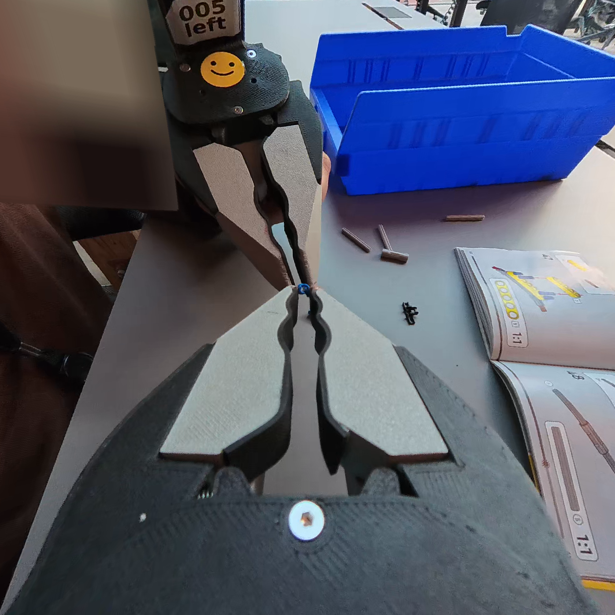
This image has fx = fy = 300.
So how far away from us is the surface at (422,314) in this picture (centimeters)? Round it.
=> 24 cm
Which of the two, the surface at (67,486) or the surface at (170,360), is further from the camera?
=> the surface at (170,360)
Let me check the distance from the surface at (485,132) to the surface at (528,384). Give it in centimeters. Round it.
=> 25 cm
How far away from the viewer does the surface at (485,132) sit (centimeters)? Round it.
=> 30 cm
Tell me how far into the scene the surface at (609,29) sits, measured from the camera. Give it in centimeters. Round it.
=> 325 cm
